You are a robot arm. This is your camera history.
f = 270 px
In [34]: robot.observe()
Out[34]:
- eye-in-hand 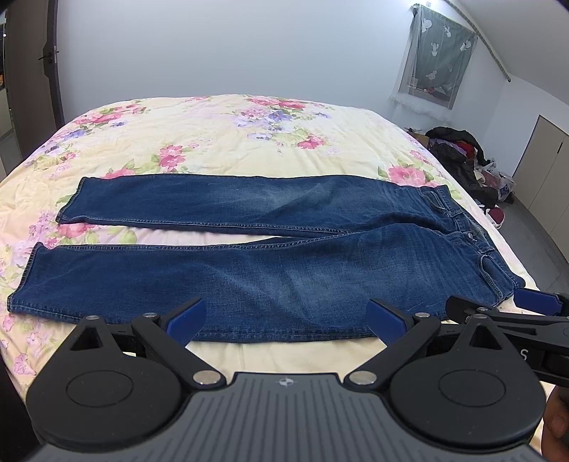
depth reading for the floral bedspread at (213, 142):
730 mm
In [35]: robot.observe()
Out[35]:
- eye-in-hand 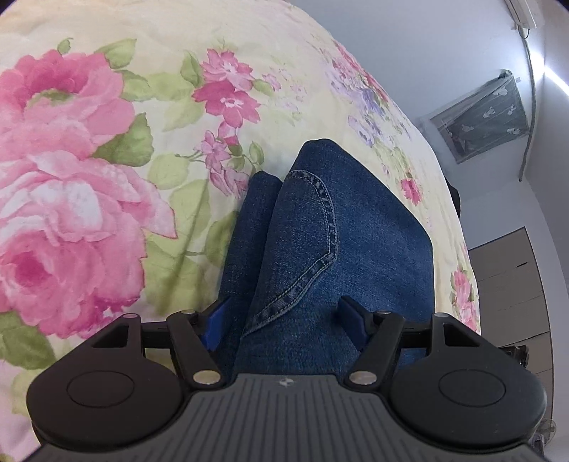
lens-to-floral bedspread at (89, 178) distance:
125 mm
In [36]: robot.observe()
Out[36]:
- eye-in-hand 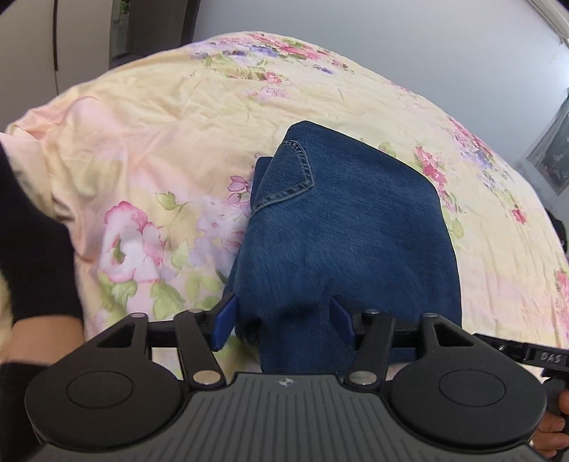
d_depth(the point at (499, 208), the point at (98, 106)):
274 mm
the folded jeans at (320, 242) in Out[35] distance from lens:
172 mm
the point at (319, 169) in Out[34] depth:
677 mm
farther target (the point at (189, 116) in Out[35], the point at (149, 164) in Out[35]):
The point at (189, 116) in Out[35]
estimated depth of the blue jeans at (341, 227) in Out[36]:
239 mm
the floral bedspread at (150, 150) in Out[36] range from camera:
276 mm
